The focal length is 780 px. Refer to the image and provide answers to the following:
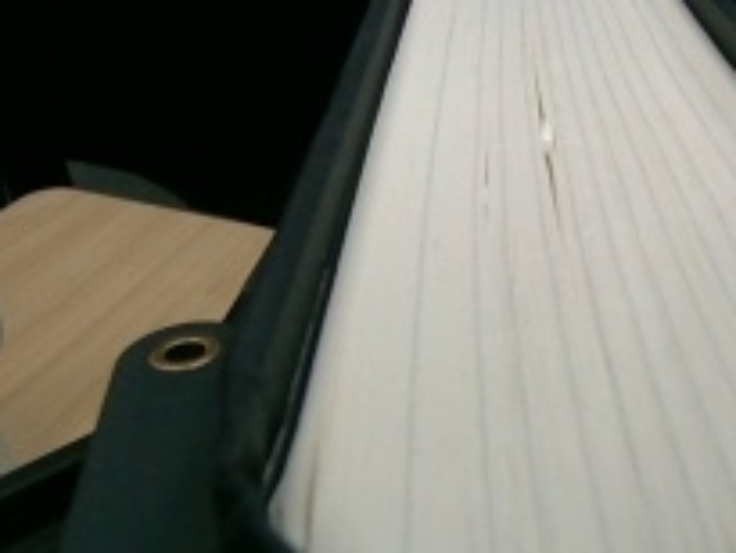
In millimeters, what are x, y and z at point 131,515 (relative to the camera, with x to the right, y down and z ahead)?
(-17, 17, 61)

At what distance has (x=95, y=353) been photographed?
465 millimetres

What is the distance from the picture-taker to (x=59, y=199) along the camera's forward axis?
611 millimetres

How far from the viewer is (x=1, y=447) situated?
1.139 ft

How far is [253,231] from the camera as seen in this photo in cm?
56.4

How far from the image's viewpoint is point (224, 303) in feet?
1.634

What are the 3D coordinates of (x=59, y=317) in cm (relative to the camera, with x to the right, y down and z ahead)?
(-17.7, 2.3, 49.3)

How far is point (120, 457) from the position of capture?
0.217ft

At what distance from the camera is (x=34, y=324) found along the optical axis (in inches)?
19.21

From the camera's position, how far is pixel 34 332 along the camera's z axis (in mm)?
484

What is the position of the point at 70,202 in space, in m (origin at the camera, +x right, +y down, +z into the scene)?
(-0.211, -0.054, 0.604)

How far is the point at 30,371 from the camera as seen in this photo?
0.455 meters
